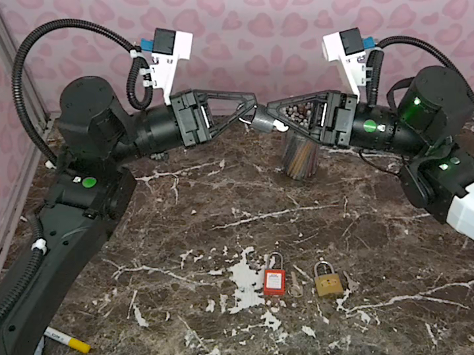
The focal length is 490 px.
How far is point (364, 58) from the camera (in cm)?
61.5
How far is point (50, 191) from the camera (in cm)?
54.2
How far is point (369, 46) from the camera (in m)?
0.612
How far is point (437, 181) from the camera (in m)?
0.559
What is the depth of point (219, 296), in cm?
92.9
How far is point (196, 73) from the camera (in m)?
1.177
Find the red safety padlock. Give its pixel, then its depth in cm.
(275, 282), 92.5 cm
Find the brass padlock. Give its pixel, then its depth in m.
(328, 283), 0.929 m
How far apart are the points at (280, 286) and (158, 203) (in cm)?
32.4
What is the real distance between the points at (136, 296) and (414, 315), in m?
0.516
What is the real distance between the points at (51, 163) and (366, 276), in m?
0.629
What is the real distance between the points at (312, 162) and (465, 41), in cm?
44.6
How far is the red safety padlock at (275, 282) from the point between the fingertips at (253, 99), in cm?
43.5
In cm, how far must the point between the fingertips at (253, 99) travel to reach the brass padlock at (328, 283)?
46.1
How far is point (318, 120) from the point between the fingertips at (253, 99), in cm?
8.7
